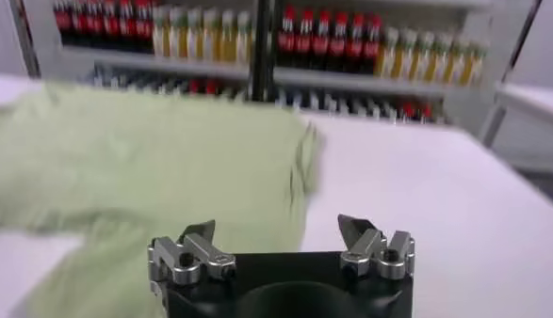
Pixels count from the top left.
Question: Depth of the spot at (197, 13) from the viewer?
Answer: 1.287 m or so.

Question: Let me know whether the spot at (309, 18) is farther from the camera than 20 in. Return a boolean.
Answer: true

